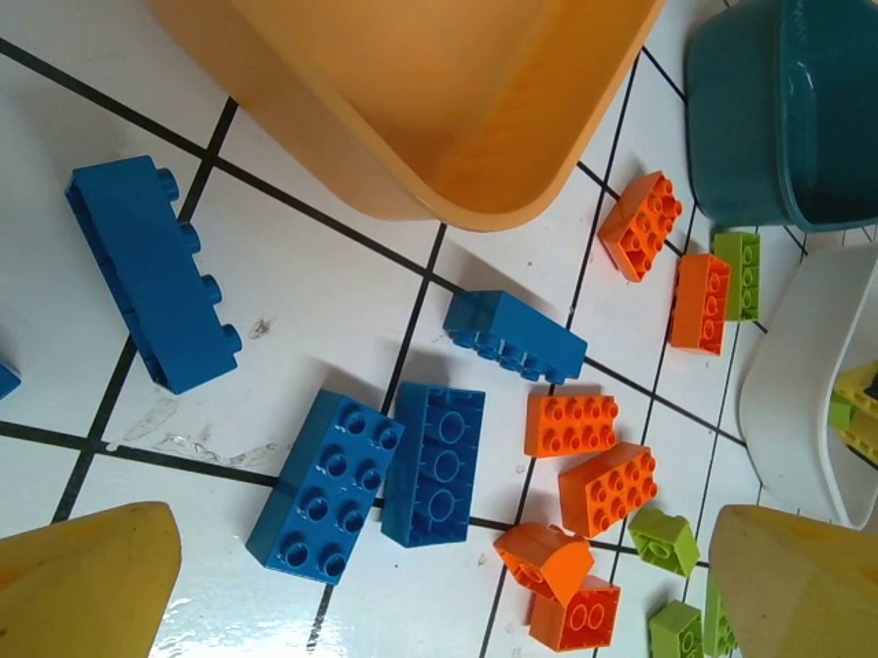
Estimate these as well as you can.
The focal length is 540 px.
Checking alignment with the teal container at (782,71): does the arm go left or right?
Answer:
Should be right.
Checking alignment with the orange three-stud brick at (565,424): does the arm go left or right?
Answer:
Should be right.
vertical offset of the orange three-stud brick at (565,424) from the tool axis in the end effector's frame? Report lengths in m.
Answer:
You'd move 0.099 meters down.
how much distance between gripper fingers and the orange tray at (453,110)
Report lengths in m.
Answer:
0.201 meters in a straight line.
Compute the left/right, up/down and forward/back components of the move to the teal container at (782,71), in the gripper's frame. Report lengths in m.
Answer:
Move the gripper 0.196 meters right, 0.069 meters up and 0.275 meters forward.
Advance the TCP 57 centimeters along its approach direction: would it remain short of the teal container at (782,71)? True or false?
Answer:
False.
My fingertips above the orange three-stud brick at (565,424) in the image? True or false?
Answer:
False.
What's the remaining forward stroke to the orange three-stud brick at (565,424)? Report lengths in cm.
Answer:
Approximately 16.8 centimeters.
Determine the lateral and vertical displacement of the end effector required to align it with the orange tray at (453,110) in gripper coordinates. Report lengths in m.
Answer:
To line the gripper up with the orange tray at (453,110) in its own frame, it should move 0.005 meters right and 0.054 meters up.
